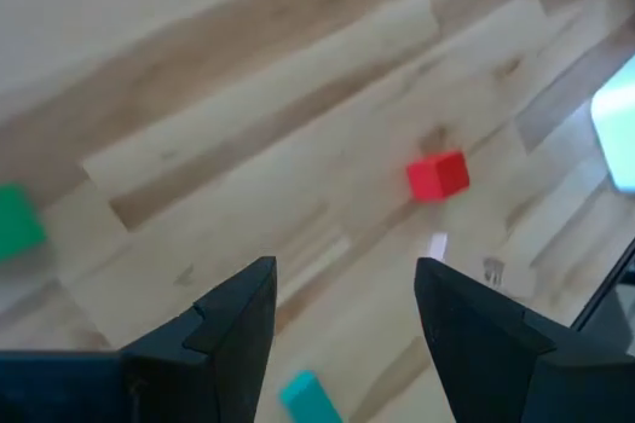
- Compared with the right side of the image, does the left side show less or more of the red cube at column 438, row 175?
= less
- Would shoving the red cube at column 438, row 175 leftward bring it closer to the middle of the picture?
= yes
